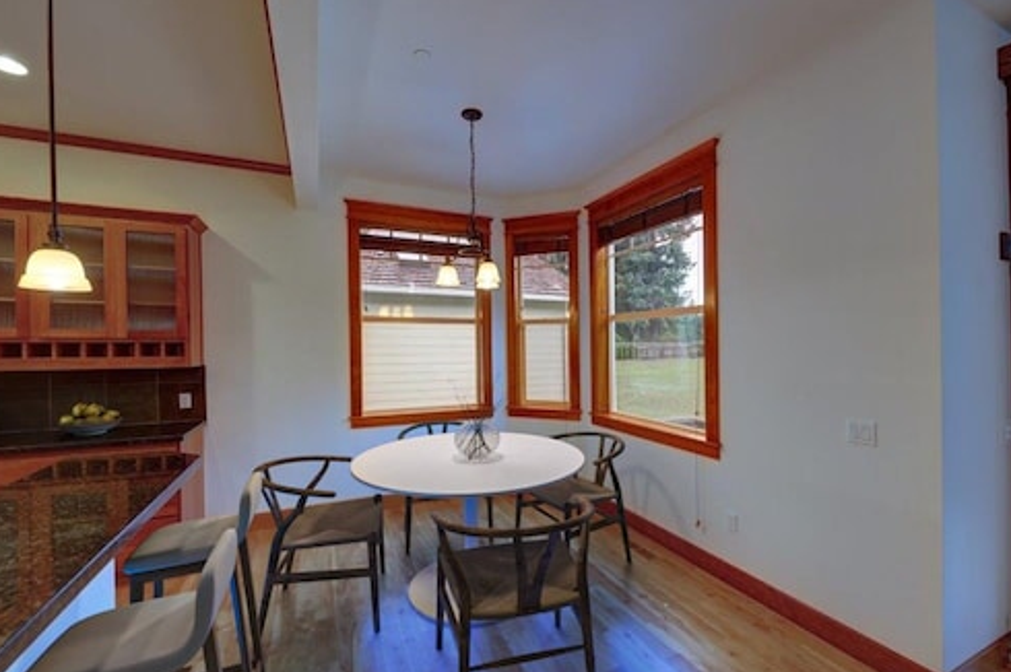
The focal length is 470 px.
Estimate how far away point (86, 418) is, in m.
2.85
